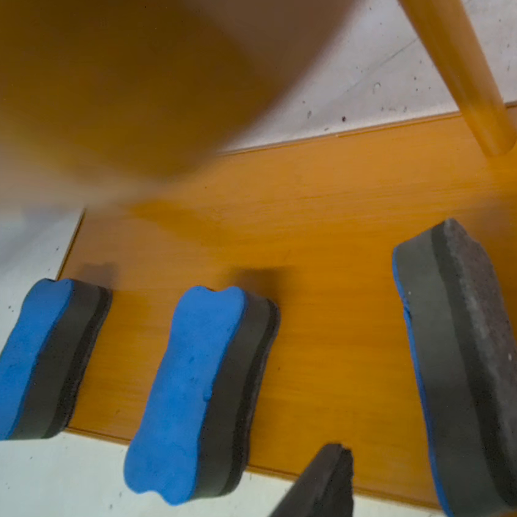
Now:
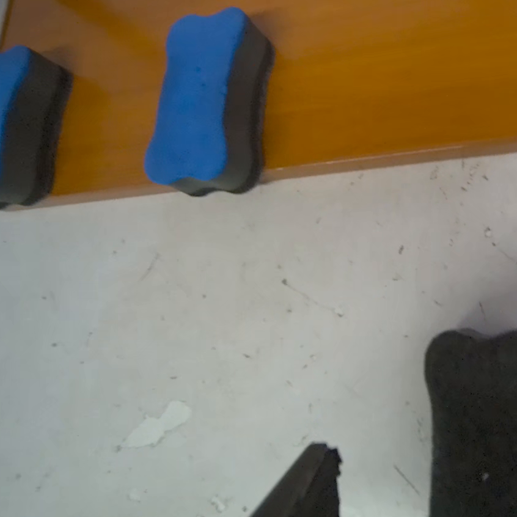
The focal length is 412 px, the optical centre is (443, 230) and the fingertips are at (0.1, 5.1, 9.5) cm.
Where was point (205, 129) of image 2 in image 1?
[182, 440]
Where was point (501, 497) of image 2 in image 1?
out of view
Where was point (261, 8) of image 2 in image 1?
[277, 264]
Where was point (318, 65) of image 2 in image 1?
[318, 348]
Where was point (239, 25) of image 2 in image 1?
[238, 311]
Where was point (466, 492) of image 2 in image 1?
out of view
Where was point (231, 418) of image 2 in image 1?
out of view
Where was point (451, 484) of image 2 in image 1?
out of view
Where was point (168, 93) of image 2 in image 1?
[161, 380]
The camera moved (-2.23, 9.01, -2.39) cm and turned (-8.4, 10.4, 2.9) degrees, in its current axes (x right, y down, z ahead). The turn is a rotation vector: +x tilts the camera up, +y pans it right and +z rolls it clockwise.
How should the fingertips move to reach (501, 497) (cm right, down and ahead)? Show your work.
In image 1: out of view, so can't triangulate
Estimated depth ≈ 12.0 cm
Right of the camera ≈ 1.7 cm
Down from the camera ≈ 7.3 cm
Offset = (right, down, depth) - fingertips = (1.7, 7.3, 12.0) - (0.1, 5.1, 9.5) = (1.6, 2.2, 2.5) cm
Is that point where the fingertips would close? no
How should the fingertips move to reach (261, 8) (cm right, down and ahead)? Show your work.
In image 1: (277, 264)
Lens distortion: small, but non-square pixels can throw off triangulation
Estimated depth ≈ 19.5 cm
Right of the camera ≈ -8.6 cm
Down from the camera ≈ -9.8 cm
Offset = (right, down, depth) - fingertips = (-8.6, -9.8, 19.5) - (0.1, 5.1, 9.5) = (-8.7, -14.9, 10.0) cm
Is that point where the fingertips would close? no
